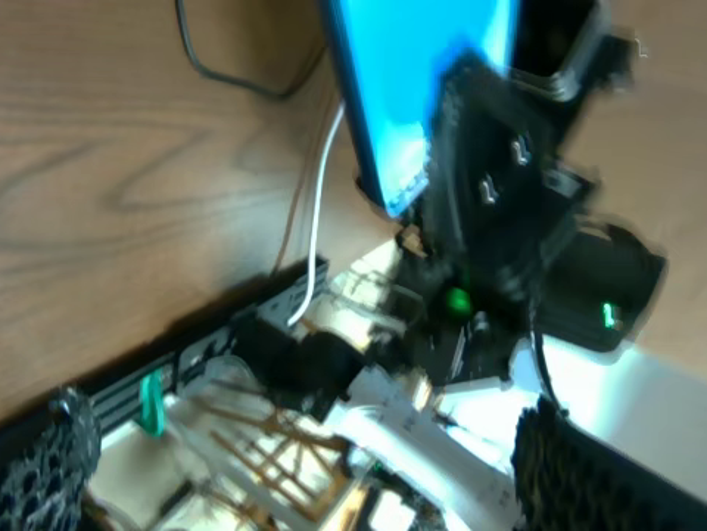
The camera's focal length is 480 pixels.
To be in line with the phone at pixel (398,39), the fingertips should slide 2.5 cm to the right.
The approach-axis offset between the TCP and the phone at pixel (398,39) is 7.0 cm.
